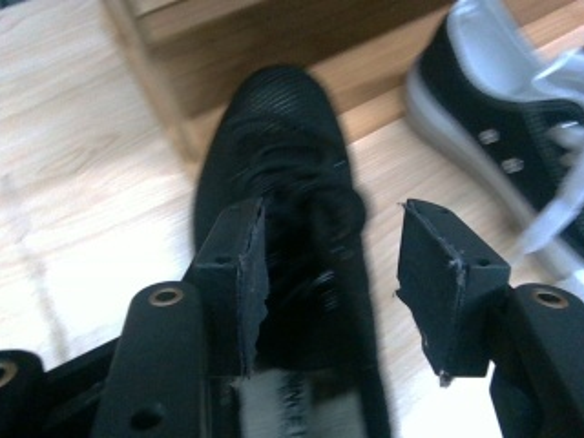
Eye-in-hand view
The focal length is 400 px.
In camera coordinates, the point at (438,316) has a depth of 8.4 centimeters.
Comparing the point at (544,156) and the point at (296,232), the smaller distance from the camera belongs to the point at (296,232).
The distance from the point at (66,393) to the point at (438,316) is 7.1 centimeters.
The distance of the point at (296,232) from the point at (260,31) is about 24.5 centimeters.
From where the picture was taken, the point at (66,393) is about 6.4 centimeters away.
